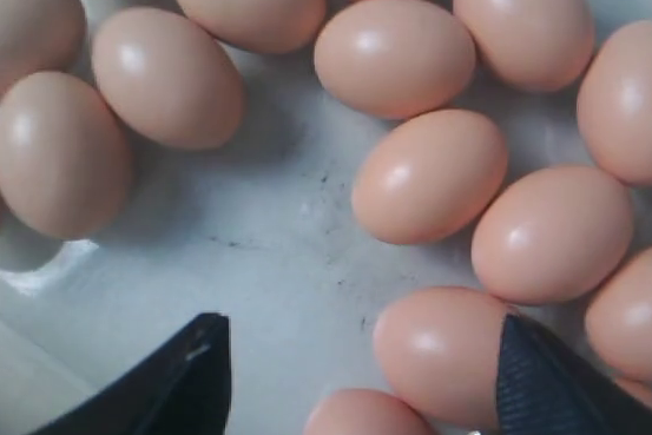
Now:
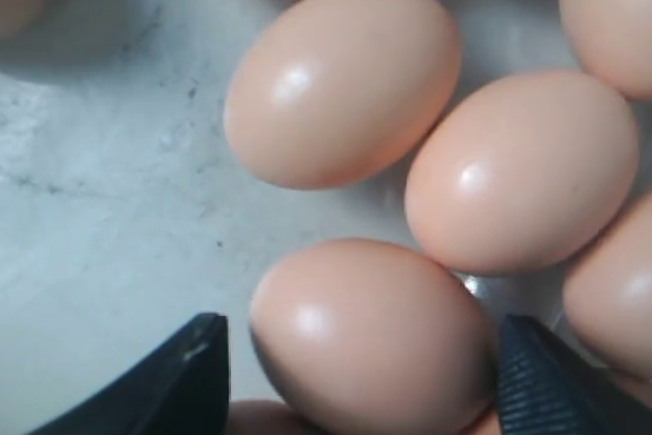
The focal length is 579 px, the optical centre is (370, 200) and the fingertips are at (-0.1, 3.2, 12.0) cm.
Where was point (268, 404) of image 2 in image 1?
[382, 393]
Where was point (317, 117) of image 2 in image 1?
[414, 196]
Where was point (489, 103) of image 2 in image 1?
[528, 187]
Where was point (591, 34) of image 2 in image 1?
[598, 142]
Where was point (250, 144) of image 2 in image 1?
[370, 213]
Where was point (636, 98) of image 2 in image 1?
[630, 183]
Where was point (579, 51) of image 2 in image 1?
[592, 152]
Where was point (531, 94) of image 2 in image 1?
[555, 183]
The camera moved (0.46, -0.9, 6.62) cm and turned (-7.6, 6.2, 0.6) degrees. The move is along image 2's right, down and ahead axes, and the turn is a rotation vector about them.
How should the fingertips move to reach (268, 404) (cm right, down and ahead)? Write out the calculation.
Match in image 1: (382, 393)
Lens distortion: small
With the camera's turn undone = (382, 393) rotated by (7.6, -6.2, -0.6) degrees = (321, 311)
Disparity in y = 311 - 404 = -93 px
Pixels from centre = 311 - 200 = 111 px
Depth = (focal length * move down - pixels from centre * move ahead) / disparity = (579 * (-0.9) - 111 * 6.62) / (-93) = (-521.1 - 734.82) / (-93) = -1255.92 / (-93) = 13.5 cm
Right of the camera = (x - centre x) * depth / focal length = (268 - 370) * 13.5 / 579 = -2.4 cm
Down from the camera = (y - centre y) * depth / focal length = (404 - 200) * 13.5 / 579 = 4.8 cm
Offset = (right, down, depth) - fingertips = (-2.4, 4.8, 13.5) - (-0.1, 3.2, 12.0) = (-2.3, 1.6, 1.5) cm
Between the fingers? no
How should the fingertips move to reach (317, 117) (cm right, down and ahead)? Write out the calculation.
Match in image 1: (414, 196)
Lens distortion: small
With the camera's turn undone = (414, 196) rotated by (7.6, -6.2, -0.6) degrees = (351, 119)
Disparity in x = 351 - 317 = 34 px
Pixels from centre = 351 - 370 = -19 px
Depth = (focal length * move right - pixels from centre * move ahead) / disparity = (579 * 0.46 - (-19) * 6.62) / 34 = (266.34 - (-125.78)) / 34 = 392.12 / 34 = 11.5 cm
Right of the camera = (x - centre x) * depth / focal length = (317 - 370) * 11.5 / 579 = -1.1 cm
Down from the camera = (y - centre y) * depth / focal length = (117 - 200) * 11.5 / 579 = -1.6 cm
Offset = (right, down, depth) - fingertips = (-1.1, -1.6, 11.5) - (-0.1, 3.2, 12.0) = (-1.0, -4.8, -0.5) cm
Between the fingers? no
